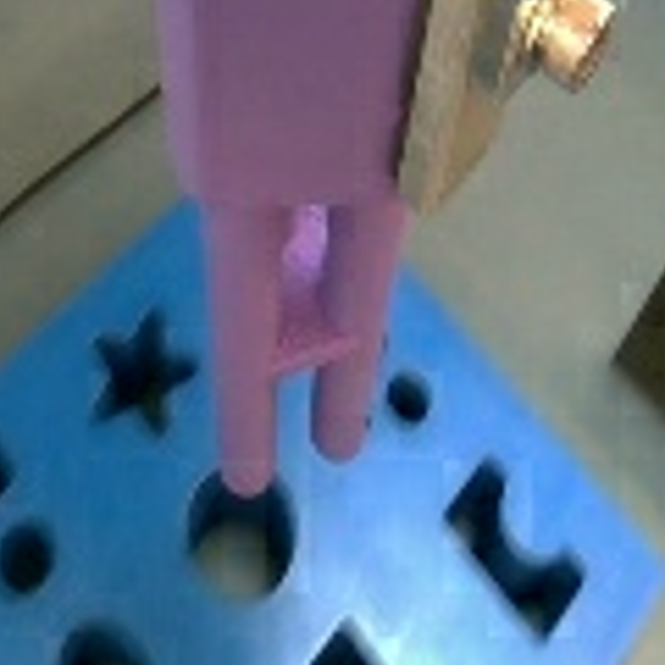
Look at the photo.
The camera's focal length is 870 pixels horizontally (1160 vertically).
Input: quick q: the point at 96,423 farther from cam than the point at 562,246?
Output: no
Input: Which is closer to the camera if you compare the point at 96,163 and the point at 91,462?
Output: the point at 91,462
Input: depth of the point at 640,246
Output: about 492 millimeters
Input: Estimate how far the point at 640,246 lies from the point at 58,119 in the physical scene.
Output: about 324 millimeters
